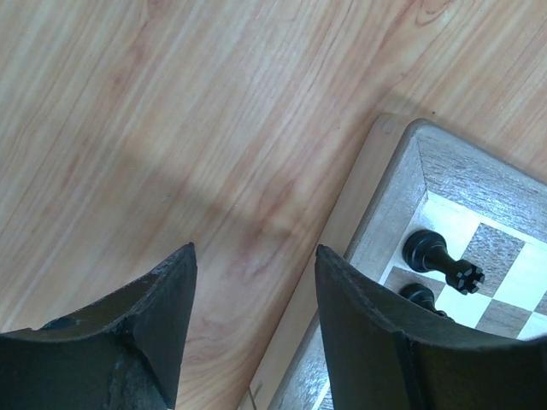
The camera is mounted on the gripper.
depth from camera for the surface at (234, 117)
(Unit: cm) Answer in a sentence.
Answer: The z-distance from the camera to the surface at (234, 117) is 13.8 cm.
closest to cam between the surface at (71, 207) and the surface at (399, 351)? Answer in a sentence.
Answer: Of the surface at (71, 207) and the surface at (399, 351), the shallower in depth is the surface at (399, 351).
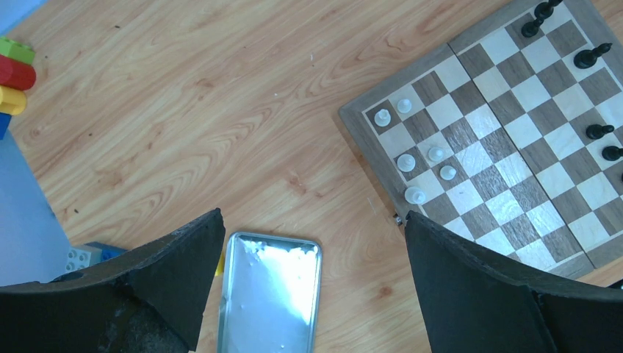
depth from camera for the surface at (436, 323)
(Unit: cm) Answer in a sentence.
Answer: The z-distance from the camera to the surface at (436, 323) is 11.1 cm.
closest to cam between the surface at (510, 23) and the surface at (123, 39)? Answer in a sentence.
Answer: Of the surface at (510, 23) and the surface at (123, 39), the shallower in depth is the surface at (510, 23).
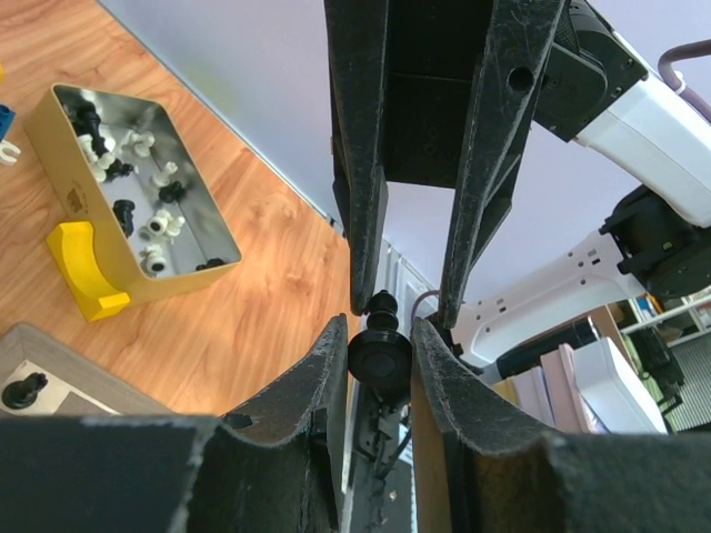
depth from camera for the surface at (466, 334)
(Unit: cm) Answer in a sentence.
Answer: The z-distance from the camera to the surface at (466, 334) is 52.7 cm.
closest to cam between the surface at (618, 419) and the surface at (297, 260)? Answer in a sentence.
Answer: Of the surface at (618, 419) and the surface at (297, 260), the shallower in depth is the surface at (297, 260).
